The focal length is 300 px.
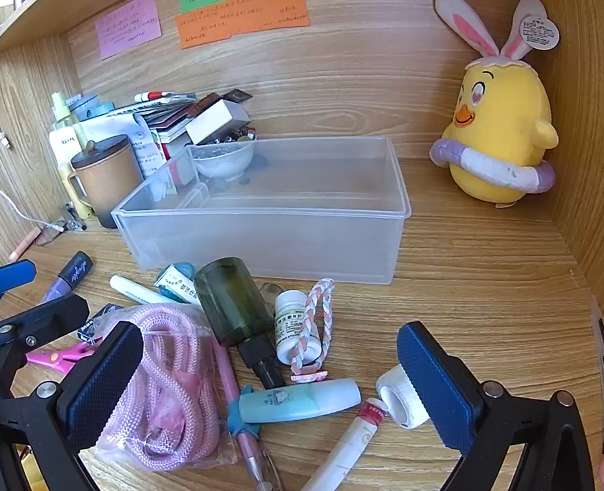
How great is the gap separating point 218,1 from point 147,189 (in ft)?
1.010

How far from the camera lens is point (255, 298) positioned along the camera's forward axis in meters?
0.195

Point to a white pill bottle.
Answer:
(295, 326)

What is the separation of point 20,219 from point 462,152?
0.651 metres

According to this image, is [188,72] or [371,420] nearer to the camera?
[371,420]

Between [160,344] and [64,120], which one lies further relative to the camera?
[64,120]

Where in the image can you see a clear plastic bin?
(275, 238)

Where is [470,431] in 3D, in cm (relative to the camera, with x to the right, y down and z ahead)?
(4.3, 4.5, 5.5)

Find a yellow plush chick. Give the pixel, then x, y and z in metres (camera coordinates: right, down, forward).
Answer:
(499, 131), at (0.206, -0.113, 0.244)

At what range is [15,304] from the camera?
0.836 feet

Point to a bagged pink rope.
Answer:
[162,385]

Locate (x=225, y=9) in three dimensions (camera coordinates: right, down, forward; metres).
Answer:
(-0.102, -0.347, 0.333)

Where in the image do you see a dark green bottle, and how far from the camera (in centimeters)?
(233, 302), 18.8 centimeters

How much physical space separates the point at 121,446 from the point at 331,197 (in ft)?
1.074

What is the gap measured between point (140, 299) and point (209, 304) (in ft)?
0.330

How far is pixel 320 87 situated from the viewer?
0.397 m

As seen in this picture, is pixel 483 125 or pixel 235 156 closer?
pixel 483 125

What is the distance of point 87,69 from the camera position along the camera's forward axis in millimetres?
404

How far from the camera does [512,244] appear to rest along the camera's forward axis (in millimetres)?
264

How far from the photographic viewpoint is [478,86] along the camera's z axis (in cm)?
25.6

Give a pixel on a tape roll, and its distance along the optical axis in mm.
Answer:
(399, 397), 138 mm

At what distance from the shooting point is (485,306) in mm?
212

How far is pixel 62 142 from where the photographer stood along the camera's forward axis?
32.1 cm
